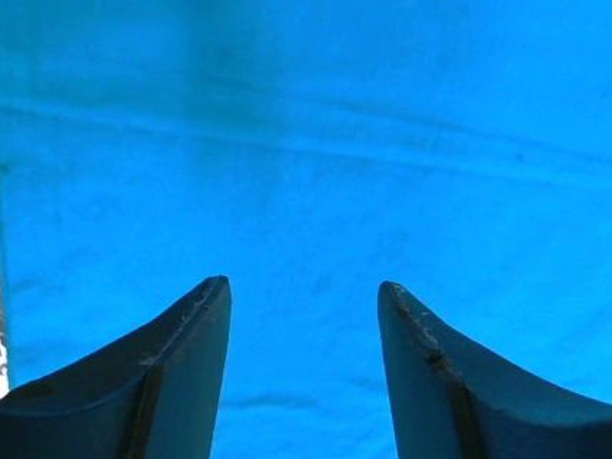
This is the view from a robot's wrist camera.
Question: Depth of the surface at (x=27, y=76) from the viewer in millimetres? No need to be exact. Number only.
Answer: 187

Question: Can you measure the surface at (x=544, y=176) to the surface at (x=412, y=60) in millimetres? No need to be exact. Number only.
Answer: 84

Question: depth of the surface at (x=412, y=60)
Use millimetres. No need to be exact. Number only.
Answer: 209

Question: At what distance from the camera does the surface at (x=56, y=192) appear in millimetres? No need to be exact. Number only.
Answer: 205

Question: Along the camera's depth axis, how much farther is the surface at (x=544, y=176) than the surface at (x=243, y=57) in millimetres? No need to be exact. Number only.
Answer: 47

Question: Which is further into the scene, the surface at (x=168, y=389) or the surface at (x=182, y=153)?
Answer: surface at (x=182, y=153)

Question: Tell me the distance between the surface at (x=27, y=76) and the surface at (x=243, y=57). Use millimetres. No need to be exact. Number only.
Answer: 73

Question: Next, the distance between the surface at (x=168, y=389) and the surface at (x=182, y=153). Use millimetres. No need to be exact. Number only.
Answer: 134

